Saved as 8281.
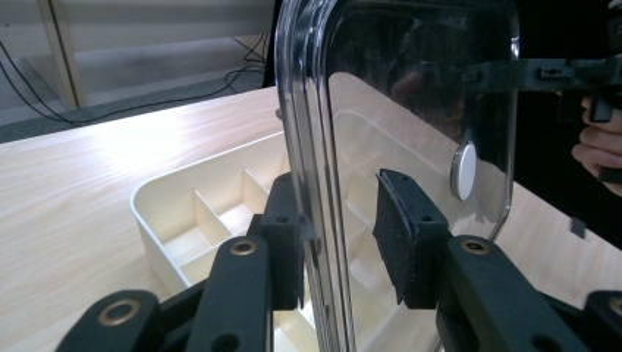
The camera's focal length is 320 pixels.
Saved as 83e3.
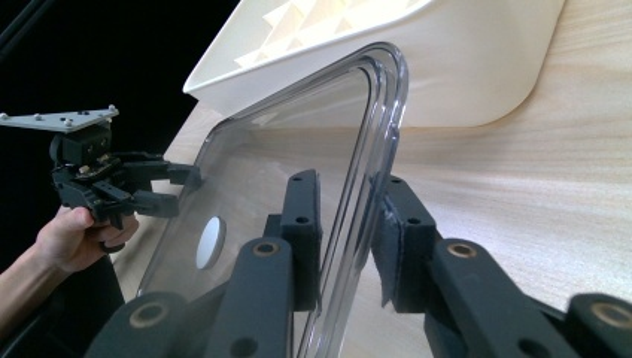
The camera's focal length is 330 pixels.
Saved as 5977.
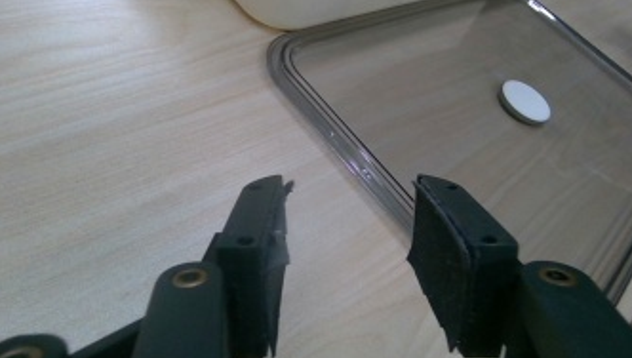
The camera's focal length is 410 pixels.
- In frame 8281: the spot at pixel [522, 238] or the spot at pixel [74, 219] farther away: The spot at pixel [522, 238]
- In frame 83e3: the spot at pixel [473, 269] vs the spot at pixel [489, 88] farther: The spot at pixel [489, 88]
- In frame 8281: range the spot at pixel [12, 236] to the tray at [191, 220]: 145 mm
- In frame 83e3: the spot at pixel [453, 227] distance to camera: 141 mm
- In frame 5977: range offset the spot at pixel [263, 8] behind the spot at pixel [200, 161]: 49 mm
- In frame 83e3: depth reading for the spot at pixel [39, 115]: 319 mm
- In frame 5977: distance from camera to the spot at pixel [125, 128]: 166 mm
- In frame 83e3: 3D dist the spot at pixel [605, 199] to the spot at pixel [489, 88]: 58 mm
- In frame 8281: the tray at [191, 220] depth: 311 mm
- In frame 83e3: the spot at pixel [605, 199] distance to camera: 111 mm
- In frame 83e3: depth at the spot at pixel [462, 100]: 144 mm
